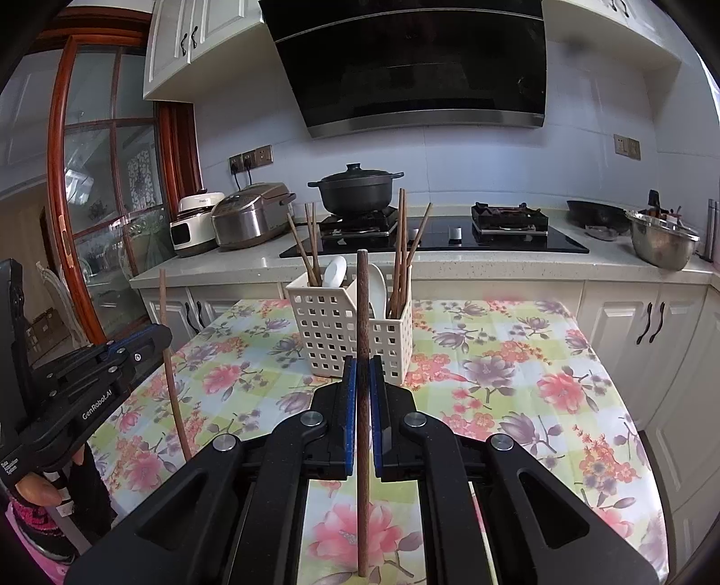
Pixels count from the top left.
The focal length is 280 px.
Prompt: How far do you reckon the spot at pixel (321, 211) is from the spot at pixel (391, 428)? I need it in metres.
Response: 1.207 m

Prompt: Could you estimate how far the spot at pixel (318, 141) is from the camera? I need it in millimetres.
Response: 1050 mm

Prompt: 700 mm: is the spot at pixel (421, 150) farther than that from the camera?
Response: yes

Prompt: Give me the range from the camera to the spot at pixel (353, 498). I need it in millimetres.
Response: 223 mm

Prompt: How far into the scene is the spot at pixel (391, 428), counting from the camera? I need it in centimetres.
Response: 7.9 cm

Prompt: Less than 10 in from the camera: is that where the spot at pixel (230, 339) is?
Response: no

